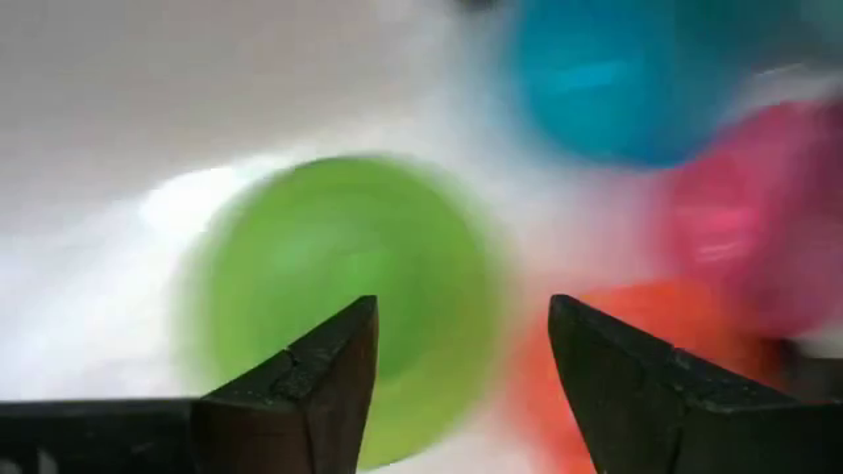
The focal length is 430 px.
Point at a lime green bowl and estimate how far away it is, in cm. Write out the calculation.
Location: (349, 229)
Edge pixels: (220, 224), (487, 372)
Span in the image = √((487 − 220)² + (372 − 224)²) = 305 px
True span ≈ 15.4 cm
Distance = focal length × true span ÷ span in the image = 430 × 15.4 ÷ 305 = 21.7 cm
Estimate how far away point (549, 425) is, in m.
0.239
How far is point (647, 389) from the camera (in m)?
0.067
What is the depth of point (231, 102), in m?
0.196
